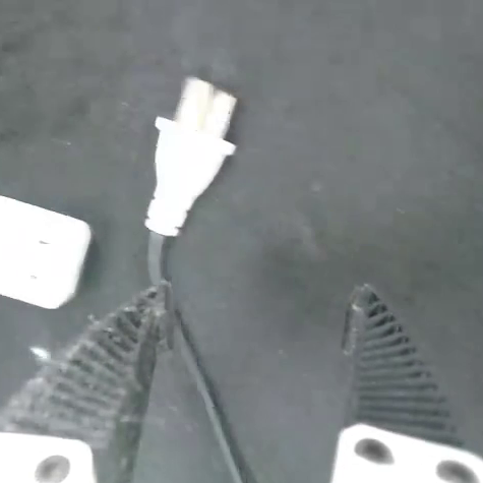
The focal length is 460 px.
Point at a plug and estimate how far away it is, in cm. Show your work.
Position in the image: (188, 163)
Edges: (152, 198), (224, 91)
Span in the image = sqrt((224 - 152)^2 + (198 - 91)^2) = 129 px
Actual span: about 4.6 cm
Depth = focal length * actual span / span in the image = 460 * 4.6 / 129 = 16.4 cm
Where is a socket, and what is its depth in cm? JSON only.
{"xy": [0, 259], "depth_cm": 15.7}
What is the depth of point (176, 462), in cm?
17.5
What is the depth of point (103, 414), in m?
0.09
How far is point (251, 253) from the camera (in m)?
0.17
